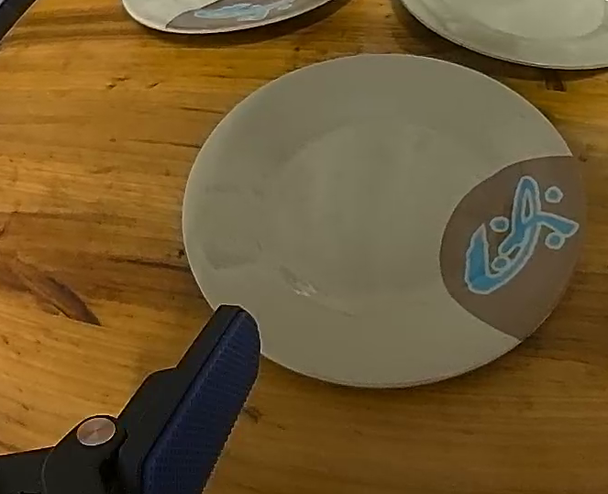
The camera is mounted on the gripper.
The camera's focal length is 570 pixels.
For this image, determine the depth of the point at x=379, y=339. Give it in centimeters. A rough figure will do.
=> 18 cm.
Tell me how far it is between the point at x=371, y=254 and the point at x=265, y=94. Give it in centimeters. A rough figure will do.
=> 9 cm.
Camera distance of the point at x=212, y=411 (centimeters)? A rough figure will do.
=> 10 cm.
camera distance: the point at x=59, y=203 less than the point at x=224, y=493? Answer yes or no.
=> No.
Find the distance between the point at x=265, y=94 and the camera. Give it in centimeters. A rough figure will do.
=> 24 cm.
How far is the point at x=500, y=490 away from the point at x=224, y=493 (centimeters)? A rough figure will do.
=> 9 cm.
